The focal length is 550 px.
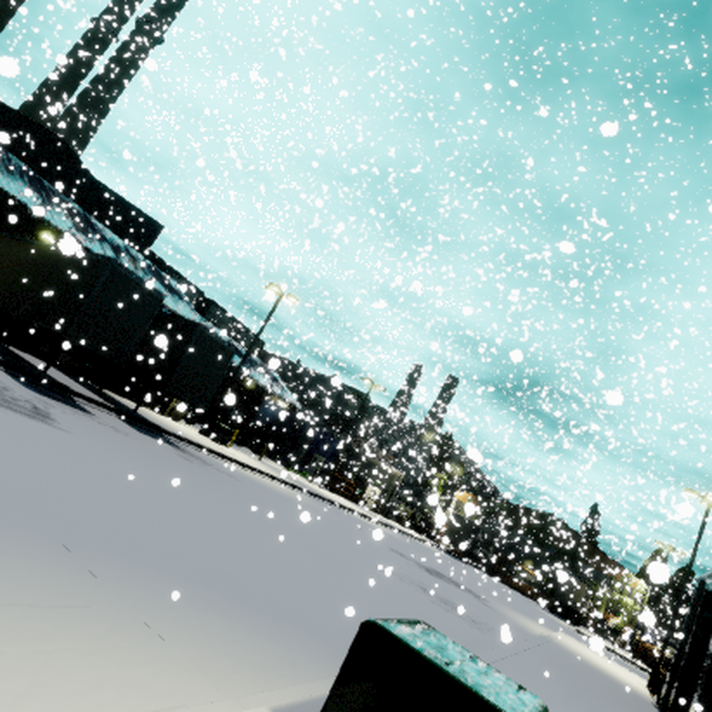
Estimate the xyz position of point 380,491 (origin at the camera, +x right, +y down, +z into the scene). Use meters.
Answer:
(2.53, 14.42, 61.77)

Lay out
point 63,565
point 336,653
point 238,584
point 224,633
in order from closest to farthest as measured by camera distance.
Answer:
1. point 63,565
2. point 224,633
3. point 336,653
4. point 238,584

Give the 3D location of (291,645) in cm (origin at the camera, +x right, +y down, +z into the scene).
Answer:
(-84, 370, 751)

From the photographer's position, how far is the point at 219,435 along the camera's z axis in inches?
1295

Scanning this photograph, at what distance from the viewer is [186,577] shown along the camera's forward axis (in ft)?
25.5

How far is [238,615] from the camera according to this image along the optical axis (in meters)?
7.44

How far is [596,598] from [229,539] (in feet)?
228

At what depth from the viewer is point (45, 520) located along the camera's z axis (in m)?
6.92

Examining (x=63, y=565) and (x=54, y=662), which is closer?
(x=54, y=662)

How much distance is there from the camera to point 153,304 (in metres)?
19.0

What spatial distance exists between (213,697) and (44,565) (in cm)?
218

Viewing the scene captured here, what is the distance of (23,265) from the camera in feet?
61.8

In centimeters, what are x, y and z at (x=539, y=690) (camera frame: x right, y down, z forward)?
(380, 690, 1232)

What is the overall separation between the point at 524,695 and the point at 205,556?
598 centimetres

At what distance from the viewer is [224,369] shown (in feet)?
76.6

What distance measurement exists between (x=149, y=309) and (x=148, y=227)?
776 inches

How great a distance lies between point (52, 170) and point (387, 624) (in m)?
32.5

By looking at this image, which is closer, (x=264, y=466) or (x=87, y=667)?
(x=87, y=667)

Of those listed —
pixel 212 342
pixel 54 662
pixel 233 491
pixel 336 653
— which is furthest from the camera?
pixel 212 342

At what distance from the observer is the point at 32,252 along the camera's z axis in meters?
18.9

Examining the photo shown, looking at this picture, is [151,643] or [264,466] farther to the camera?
[264,466]

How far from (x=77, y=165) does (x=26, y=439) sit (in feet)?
83.5

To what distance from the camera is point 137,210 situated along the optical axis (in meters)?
34.9
